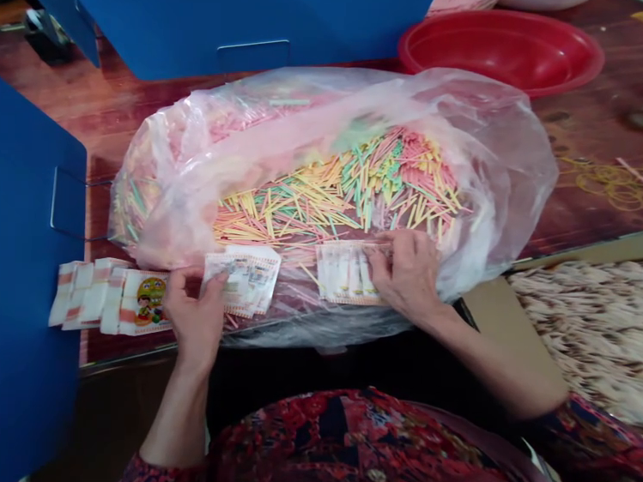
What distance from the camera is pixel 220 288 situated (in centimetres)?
32.0

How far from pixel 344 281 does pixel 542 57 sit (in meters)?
0.655

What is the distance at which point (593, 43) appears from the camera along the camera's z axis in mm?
492

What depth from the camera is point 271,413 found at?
1.058 ft

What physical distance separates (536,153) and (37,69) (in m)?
1.059

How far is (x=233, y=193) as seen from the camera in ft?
1.277

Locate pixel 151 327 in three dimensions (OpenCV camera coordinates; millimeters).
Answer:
(-217, 147, 313)

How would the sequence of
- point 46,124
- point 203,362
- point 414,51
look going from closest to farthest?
point 203,362
point 46,124
point 414,51

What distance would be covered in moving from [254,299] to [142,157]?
318mm

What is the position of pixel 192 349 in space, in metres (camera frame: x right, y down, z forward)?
(-0.135, 0.149, 0.265)

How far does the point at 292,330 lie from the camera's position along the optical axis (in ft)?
1.198

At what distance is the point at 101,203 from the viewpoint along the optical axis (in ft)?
1.336

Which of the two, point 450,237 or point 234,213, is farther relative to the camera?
point 450,237

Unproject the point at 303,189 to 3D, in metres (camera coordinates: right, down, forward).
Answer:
(-0.032, -0.113, 0.436)

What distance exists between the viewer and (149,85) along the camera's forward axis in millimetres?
518

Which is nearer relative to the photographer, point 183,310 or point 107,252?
point 183,310

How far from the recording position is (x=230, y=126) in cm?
36.4

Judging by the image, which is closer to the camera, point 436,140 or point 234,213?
point 234,213

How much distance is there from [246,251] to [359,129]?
30.6 centimetres

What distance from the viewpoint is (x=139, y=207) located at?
1.060 feet

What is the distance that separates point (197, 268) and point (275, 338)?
0.161m

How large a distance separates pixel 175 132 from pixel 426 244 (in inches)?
16.23

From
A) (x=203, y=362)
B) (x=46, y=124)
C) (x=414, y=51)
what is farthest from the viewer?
(x=414, y=51)
